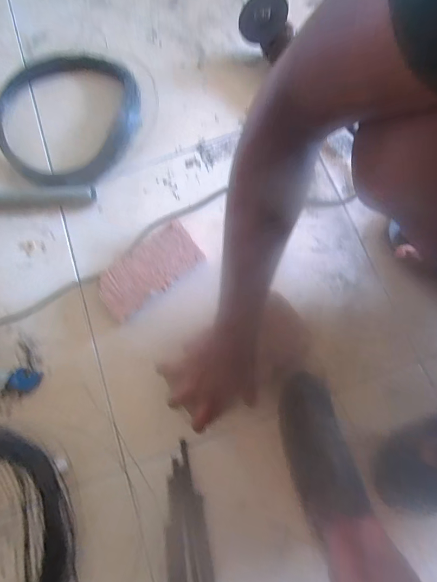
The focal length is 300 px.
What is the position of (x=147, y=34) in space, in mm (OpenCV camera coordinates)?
(-147, -529, 578)

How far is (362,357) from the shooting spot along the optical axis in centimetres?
50.9

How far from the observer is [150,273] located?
497 millimetres

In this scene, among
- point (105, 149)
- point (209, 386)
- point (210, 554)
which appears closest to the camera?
point (209, 386)

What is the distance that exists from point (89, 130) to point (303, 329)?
1.764 ft

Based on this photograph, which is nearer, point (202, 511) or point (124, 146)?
point (202, 511)

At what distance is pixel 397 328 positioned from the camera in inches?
20.68

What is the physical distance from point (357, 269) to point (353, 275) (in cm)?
1.4

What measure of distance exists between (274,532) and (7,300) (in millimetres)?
563

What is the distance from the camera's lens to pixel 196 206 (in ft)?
1.783

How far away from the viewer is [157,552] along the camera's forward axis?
0.478 m

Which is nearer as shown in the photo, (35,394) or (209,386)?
(209,386)

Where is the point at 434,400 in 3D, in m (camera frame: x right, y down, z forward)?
(0.332, 0.165, 0.490)

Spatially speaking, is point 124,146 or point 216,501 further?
point 124,146

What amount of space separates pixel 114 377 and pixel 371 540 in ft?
1.327

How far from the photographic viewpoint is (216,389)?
42.9 cm

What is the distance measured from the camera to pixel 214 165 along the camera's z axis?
563 millimetres

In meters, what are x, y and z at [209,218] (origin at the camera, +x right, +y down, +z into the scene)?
(-0.017, -0.135, 0.543)

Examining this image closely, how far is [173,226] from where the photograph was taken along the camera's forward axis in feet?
1.641

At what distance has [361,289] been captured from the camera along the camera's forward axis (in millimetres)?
532

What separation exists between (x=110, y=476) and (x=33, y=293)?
32.6 centimetres

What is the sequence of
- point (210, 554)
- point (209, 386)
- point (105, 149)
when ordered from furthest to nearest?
1. point (105, 149)
2. point (210, 554)
3. point (209, 386)

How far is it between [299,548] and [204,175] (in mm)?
610
